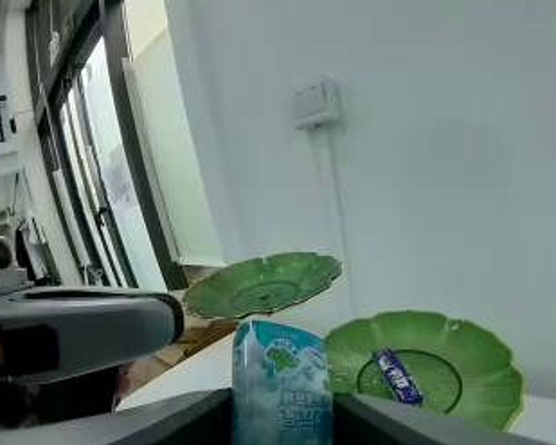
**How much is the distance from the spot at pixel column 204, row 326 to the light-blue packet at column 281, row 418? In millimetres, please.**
670 millimetres

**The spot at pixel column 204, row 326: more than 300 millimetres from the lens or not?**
yes

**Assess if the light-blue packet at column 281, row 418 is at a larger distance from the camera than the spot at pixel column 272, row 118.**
no

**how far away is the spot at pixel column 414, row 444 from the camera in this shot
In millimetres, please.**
53 millimetres

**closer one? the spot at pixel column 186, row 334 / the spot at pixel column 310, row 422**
the spot at pixel column 310, row 422

